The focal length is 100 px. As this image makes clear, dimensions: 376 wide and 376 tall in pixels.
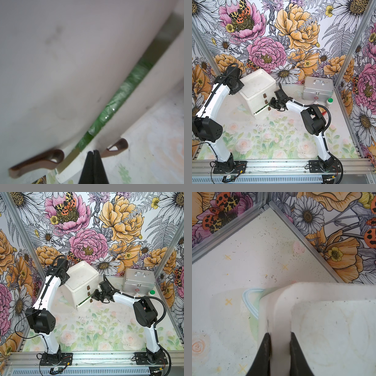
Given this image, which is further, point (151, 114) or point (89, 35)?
point (151, 114)

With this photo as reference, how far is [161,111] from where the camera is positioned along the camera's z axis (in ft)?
0.398

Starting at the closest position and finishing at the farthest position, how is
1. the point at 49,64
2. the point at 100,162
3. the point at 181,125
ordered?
the point at 49,64
the point at 100,162
the point at 181,125

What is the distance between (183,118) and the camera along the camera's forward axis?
10.7 cm

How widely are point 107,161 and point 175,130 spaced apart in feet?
0.438

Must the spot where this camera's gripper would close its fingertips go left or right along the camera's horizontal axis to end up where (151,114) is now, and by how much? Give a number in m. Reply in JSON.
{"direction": "right", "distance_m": 0.075}

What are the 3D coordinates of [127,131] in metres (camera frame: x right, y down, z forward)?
(0.055, 0.058, 0.157)

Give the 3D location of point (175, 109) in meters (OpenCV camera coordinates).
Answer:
(0.091, 0.018, 0.111)

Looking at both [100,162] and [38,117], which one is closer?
[38,117]

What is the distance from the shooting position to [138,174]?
0.149 meters

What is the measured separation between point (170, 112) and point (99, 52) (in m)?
0.116

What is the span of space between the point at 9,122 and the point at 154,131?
0.147m

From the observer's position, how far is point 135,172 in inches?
5.97

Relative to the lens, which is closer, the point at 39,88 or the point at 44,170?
the point at 39,88

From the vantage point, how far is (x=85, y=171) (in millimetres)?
67

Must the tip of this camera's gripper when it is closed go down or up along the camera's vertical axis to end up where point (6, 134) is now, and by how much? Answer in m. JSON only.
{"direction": "up", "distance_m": 0.037}

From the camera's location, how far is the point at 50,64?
0.038 m

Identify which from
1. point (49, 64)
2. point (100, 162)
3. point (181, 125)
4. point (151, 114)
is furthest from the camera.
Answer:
point (151, 114)

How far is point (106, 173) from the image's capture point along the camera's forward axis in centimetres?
19.7

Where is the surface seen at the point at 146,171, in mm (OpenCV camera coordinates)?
(76, 104, 140)

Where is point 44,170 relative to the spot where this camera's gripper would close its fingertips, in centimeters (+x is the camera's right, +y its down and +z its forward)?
(-5.8, 3.4, 2.8)

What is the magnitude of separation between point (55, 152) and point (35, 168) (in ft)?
0.056

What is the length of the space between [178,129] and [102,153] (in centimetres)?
8.6

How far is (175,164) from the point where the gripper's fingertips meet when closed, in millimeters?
100

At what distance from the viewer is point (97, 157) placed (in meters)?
0.081

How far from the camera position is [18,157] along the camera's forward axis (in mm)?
62

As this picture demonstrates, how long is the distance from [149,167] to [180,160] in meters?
0.041
